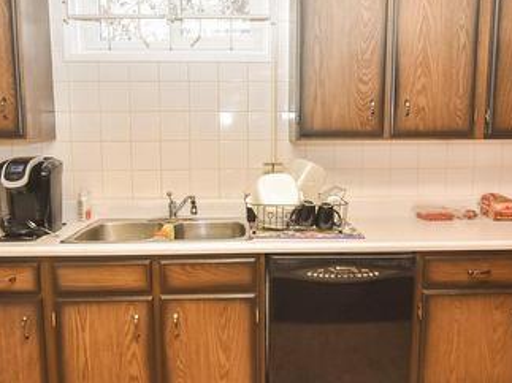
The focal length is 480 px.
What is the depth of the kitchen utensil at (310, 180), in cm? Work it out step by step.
Edges: (308, 159), (308, 200)
True size ≈ 19.8 cm
Size in the image = 200 - 159 = 41 px
Depth = focal length · true size / size in the image = 480 · 19.8 / 41 = 231.8 cm
